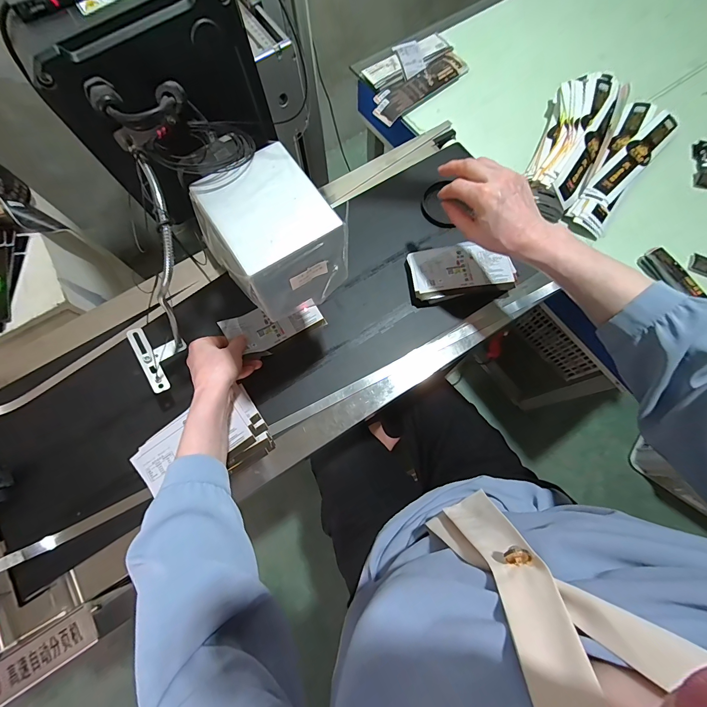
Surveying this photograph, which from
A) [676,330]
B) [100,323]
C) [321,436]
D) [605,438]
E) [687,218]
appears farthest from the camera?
[605,438]

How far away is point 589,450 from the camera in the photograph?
1.102 m

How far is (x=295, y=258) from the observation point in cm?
29.3

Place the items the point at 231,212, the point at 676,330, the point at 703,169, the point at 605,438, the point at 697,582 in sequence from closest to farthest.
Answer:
1. the point at 697,582
2. the point at 231,212
3. the point at 676,330
4. the point at 703,169
5. the point at 605,438

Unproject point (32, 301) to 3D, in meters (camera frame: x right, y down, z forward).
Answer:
(-0.683, -0.111, 0.713)

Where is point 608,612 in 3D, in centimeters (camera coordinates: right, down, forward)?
(15.8, 16.1, 20.8)

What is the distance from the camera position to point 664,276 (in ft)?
2.091

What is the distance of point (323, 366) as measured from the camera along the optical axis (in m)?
0.521

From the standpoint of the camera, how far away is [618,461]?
3.488 feet

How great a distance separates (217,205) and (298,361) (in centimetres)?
26.9

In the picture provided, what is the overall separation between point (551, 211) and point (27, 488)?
3.276 ft

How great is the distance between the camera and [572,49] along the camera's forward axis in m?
0.803

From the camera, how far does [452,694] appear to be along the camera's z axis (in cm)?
21.4

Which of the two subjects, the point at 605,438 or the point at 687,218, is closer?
the point at 687,218

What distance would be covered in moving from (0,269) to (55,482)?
0.559 metres

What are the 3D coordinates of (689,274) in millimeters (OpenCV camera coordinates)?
(642, -152, 640)

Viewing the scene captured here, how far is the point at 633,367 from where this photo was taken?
1.246 ft

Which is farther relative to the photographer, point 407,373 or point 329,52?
point 329,52

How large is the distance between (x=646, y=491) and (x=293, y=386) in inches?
45.94

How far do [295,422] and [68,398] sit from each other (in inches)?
14.26

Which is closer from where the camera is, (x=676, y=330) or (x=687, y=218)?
(x=676, y=330)

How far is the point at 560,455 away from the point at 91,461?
126.2 centimetres

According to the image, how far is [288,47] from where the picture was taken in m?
0.457
